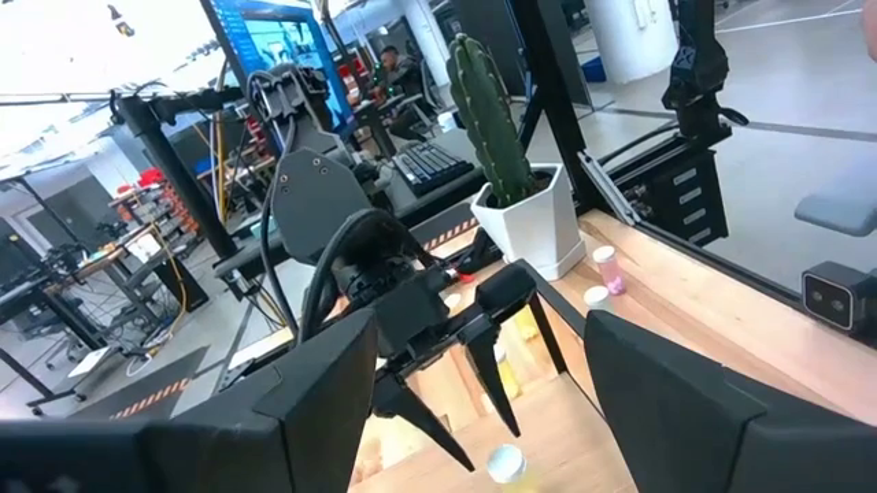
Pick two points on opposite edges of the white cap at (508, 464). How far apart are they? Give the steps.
True span ≈ 2.6 cm
Edge pixels: (488, 464), (525, 464)
Apparent span = 525 - 488 = 37 px
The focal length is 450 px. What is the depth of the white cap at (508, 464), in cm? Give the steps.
Distance from the camera = focal length × true span / apparent span = 450 × 2.6 / 37 = 31.6 cm
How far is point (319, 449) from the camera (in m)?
0.069
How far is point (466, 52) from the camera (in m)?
0.533
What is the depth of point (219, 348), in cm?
311.2
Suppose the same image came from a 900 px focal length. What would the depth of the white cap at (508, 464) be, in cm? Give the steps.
Distance from the camera = focal length × true span / apparent span = 900 × 2.6 / 37 = 63.2 cm
